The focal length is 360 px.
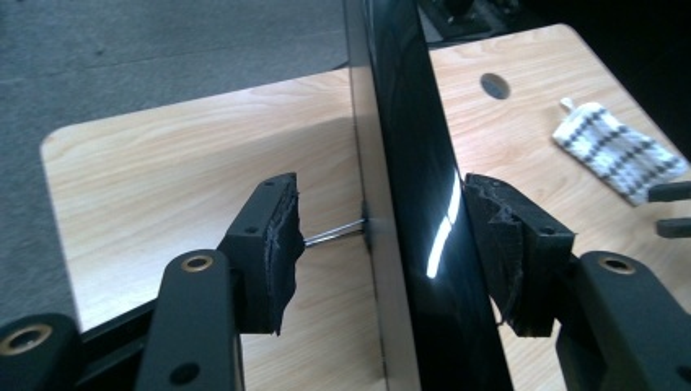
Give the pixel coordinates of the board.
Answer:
(416, 163)

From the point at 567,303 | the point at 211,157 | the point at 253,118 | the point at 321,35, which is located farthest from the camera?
the point at 321,35

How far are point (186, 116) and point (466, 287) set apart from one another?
0.378 meters

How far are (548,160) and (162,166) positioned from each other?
0.475 meters

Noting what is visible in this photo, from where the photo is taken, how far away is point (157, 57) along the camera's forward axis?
45.96 inches

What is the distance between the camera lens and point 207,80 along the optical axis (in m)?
1.180

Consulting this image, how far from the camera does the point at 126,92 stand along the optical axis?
42.82 inches

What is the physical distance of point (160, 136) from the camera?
0.362 meters

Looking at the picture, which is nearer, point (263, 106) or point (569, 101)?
point (263, 106)

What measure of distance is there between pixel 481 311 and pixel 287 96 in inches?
15.34

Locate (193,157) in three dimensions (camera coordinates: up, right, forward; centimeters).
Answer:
(3.9, -15.5, 36.0)

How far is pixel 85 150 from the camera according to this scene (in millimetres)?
337

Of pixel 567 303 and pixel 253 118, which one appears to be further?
pixel 253 118

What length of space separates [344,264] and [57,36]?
130.9 centimetres

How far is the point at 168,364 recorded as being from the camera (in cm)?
4.9

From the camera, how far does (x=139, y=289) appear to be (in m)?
0.300

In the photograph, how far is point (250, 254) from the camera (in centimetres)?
7.5

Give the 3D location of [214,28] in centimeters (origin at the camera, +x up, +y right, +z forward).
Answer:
(60.9, -47.8, 128.2)
